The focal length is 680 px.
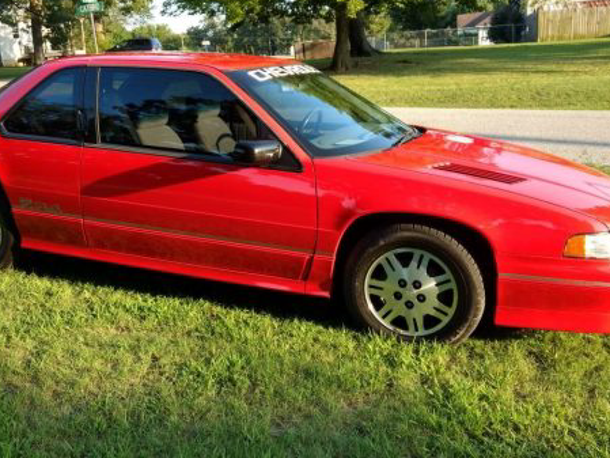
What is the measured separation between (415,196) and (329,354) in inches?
35.3

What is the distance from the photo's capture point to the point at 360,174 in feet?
11.4

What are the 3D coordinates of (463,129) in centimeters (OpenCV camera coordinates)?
(241, -151, 1035)

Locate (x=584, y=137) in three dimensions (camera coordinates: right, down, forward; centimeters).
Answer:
(368, -120, 903)

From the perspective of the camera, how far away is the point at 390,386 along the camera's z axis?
313cm

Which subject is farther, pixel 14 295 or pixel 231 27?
pixel 231 27

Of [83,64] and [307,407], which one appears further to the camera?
[83,64]

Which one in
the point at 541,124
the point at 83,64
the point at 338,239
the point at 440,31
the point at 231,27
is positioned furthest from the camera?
the point at 440,31

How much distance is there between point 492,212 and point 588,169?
1.27m

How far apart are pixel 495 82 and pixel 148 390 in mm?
17173

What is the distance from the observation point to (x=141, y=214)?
3936mm

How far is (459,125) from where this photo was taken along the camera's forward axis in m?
10.9

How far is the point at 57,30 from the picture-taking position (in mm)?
37481

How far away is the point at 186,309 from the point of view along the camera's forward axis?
12.9ft

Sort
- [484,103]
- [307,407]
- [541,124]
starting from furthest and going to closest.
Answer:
[484,103]
[541,124]
[307,407]

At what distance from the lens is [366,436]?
8.95 ft

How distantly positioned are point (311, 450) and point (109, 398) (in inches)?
37.6

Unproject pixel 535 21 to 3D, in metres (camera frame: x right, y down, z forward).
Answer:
(16.22, -14.61, 48.02)

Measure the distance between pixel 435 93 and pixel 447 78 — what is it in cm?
479

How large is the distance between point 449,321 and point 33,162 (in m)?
2.70

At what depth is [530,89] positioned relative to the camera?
15.9 m

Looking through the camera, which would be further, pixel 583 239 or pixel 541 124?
pixel 541 124

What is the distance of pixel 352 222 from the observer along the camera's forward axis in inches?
137
